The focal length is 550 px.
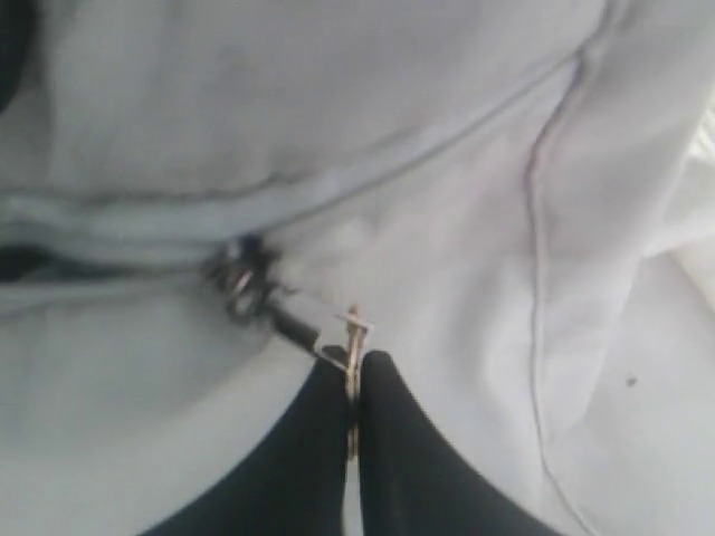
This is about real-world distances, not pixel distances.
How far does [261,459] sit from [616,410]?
12.6 centimetres

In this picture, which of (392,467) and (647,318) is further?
(647,318)

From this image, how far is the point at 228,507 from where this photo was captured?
0.06 m

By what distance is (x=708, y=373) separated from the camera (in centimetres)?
16.2

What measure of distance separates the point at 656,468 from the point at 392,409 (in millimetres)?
115

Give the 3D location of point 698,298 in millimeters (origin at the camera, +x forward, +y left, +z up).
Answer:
(162, -100, -16)

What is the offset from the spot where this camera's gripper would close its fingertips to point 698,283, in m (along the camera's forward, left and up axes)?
(0.042, -0.101, 0.021)

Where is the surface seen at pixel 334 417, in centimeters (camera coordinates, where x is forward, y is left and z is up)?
(8.8, 0.3, -2.8)

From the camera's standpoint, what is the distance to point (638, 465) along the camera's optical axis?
163mm

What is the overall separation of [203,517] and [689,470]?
15.7 cm

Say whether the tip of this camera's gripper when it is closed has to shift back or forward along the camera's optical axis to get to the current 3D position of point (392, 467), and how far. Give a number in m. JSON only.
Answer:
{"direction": "back", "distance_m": 0.046}

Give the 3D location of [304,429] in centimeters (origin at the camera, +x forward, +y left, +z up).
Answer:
(8.4, 0.8, -2.8)

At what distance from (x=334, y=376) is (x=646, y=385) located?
0.11 metres

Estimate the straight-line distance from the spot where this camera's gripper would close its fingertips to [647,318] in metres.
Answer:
0.10

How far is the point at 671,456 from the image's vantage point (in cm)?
16.2

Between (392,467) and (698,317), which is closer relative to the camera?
(392,467)

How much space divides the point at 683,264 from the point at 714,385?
36 mm

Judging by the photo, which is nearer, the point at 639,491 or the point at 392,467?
the point at 392,467

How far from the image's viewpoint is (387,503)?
0.07 meters

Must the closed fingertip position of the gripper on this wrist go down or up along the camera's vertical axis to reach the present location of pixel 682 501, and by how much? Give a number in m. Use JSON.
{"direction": "down", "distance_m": 0.043}

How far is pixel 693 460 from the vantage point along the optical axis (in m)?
0.16

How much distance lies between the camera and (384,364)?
109mm

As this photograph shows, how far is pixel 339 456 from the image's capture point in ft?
0.26

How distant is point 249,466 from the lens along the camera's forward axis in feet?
0.24

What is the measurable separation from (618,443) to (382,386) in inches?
4.04
